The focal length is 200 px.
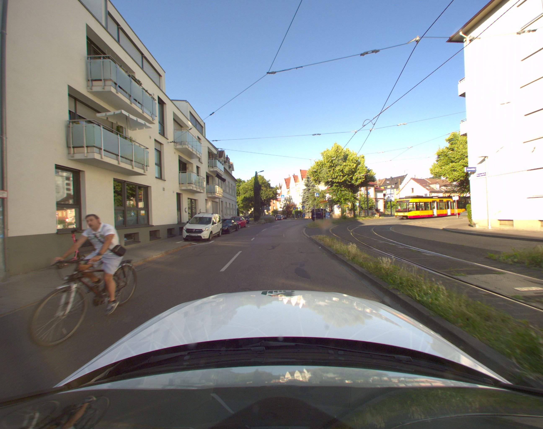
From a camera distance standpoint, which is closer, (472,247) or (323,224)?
(472,247)

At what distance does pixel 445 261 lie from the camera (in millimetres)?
5655

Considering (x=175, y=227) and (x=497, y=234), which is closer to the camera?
(x=497, y=234)

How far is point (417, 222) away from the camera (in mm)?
20508

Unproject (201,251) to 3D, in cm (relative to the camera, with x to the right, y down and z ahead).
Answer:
(-366, 186, 1002)

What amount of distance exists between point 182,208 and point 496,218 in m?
21.8

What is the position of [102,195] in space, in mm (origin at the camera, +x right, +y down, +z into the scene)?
(-7545, -754, 8875)

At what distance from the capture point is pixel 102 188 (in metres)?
8.88

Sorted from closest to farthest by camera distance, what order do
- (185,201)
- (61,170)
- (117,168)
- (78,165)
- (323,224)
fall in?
(61,170)
(78,165)
(117,168)
(185,201)
(323,224)

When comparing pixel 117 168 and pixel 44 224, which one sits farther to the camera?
pixel 117 168

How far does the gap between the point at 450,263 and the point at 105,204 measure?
12908 mm

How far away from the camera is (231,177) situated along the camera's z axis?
35386 millimetres

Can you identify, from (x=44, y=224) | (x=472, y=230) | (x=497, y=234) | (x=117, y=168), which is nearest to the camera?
(x=44, y=224)

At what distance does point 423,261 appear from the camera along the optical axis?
5897mm

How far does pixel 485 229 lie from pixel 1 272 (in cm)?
2089

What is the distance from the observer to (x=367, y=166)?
116ft

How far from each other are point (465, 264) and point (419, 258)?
1.07 meters

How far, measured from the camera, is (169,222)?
14.3 meters

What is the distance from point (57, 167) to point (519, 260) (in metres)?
14.2

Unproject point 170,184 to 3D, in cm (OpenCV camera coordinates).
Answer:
(-762, -210, 1478)

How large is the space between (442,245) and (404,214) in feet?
81.1

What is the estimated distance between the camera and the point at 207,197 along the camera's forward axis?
73.4 ft

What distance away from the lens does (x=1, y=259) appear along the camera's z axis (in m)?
5.20
